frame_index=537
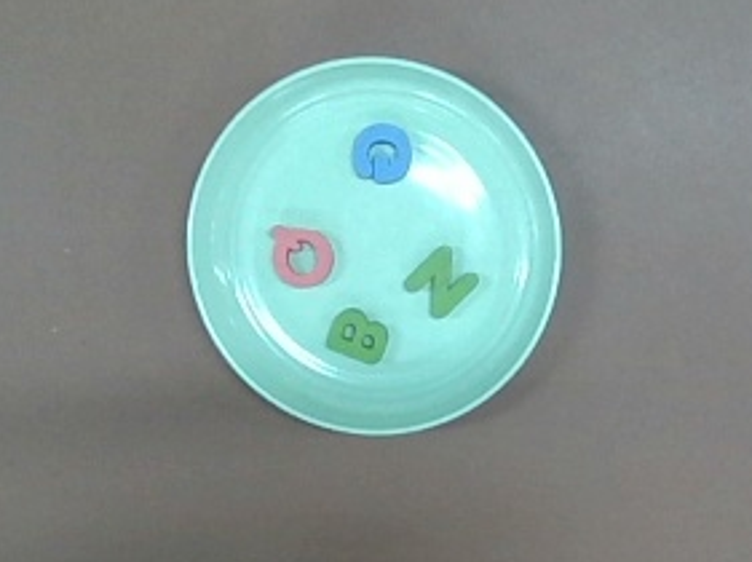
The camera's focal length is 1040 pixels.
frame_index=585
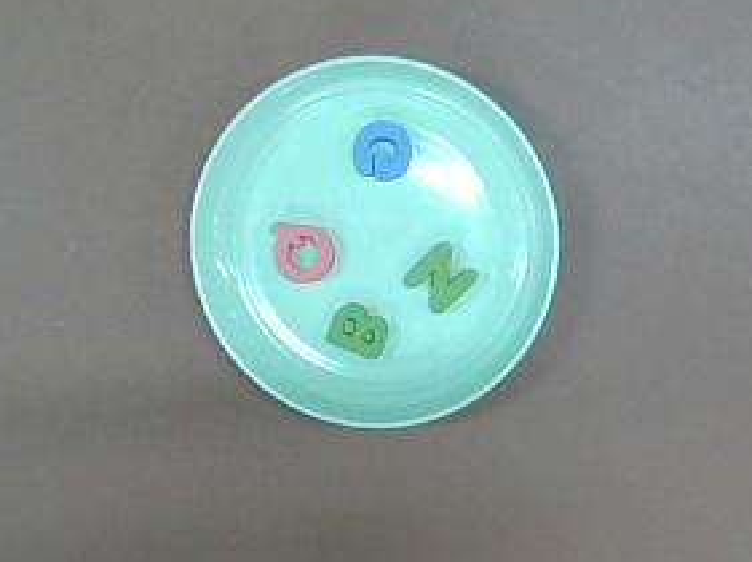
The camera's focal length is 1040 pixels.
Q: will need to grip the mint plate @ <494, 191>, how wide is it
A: around 0.20 metres
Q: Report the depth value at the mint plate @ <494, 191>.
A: around 0.57 metres
